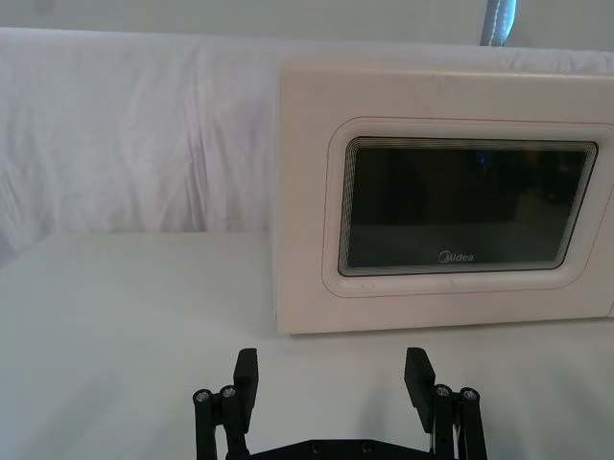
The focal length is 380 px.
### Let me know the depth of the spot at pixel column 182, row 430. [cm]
About 28.1 centimetres.

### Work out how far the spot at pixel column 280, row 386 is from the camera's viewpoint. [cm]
Estimated at 32.2 centimetres.

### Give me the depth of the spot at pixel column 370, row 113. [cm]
I'd estimate 28.7 centimetres.

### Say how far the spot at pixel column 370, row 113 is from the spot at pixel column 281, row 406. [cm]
Just about 24.1 centimetres.

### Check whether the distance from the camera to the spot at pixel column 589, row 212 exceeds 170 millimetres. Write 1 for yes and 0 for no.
1

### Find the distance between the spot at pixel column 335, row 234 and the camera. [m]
The depth is 0.325 metres.

